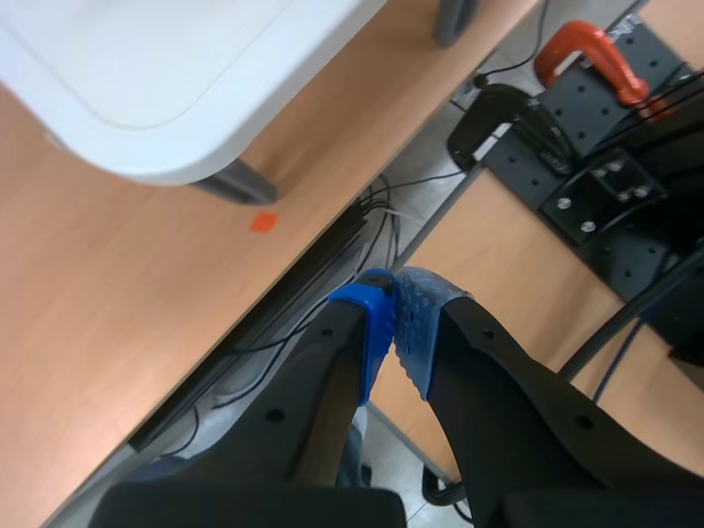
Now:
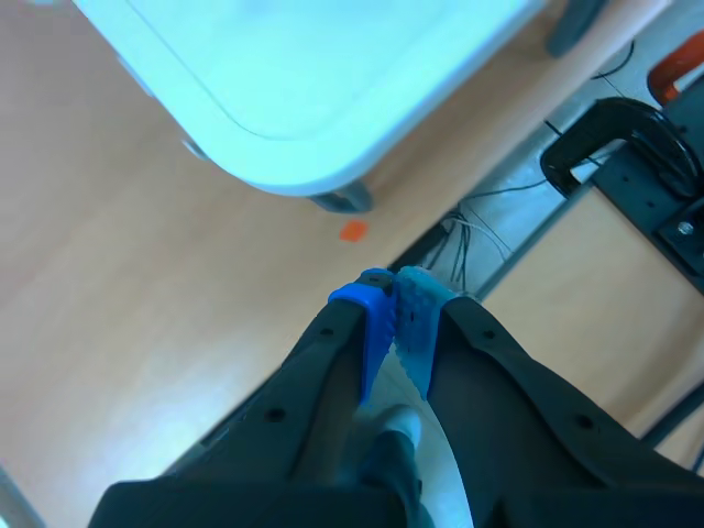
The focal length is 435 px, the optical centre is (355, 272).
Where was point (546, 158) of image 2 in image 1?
[451, 144]
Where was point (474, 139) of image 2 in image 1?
[374, 127]
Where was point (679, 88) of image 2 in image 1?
[556, 74]
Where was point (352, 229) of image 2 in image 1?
[261, 220]
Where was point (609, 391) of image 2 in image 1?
hidden
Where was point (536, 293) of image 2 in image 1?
[439, 271]
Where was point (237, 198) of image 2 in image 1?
[143, 196]
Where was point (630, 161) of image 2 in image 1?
[514, 143]
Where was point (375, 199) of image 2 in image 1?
[279, 190]
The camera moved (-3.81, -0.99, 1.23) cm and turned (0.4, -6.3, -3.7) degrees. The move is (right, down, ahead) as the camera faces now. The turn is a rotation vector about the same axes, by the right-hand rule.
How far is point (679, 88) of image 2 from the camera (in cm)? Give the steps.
Same point in image 1: (556, 74)
Lens distortion: small
Without the rotation = (556, 74) rotated by (-0.4, 6.3, 3.7) degrees = (630, 81)
Disparity in x = 630 - 679 = -49 px
Pixels from centre = 630 - 355 = 275 px
Depth = (focal length · move right - pixels from centre · move ahead) / disparity = (435 · (-3.81) - 275 · 1.23) / (-49) = (-1657.35 - 338.25) / (-49) = -1995.6 / (-49) = 40.7 cm
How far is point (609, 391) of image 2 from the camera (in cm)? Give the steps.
Same point in image 1: hidden, so can't triangulate
Depth by eye ≈ 37.7 cm
